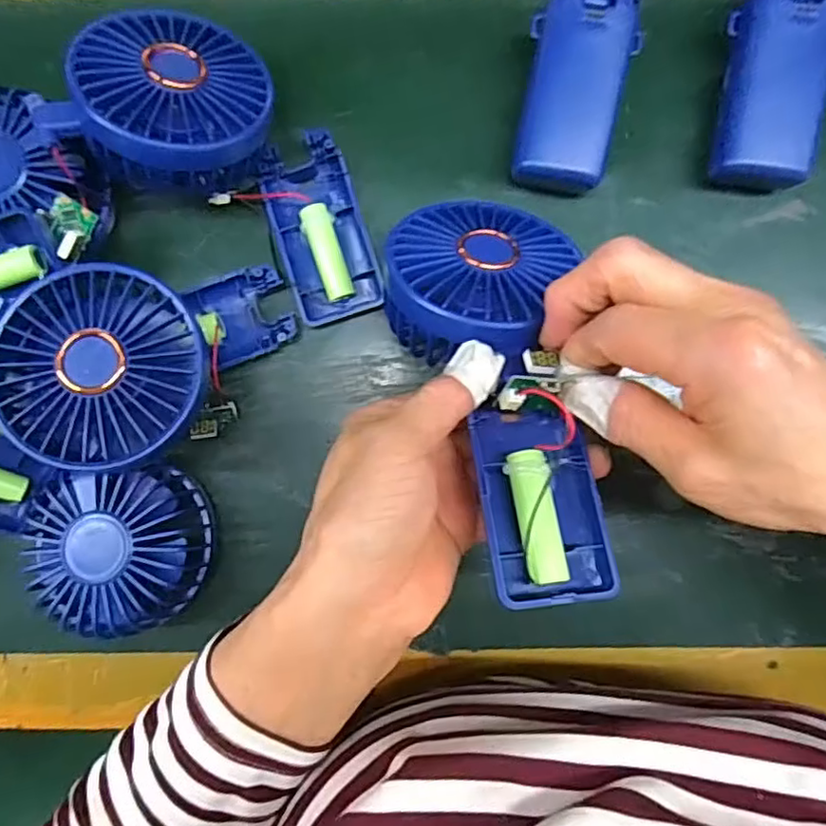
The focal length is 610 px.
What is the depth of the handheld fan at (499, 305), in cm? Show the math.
Edges: (474, 200), (521, 610)
Physical span: about 16.4 cm
Apparent span = sqrt((521 - 474)^2 + (610 - 200)^2) = 413 px
Depth = focal length * physical span / apparent span = 610 * 16.4 / 413 = 24.2 cm
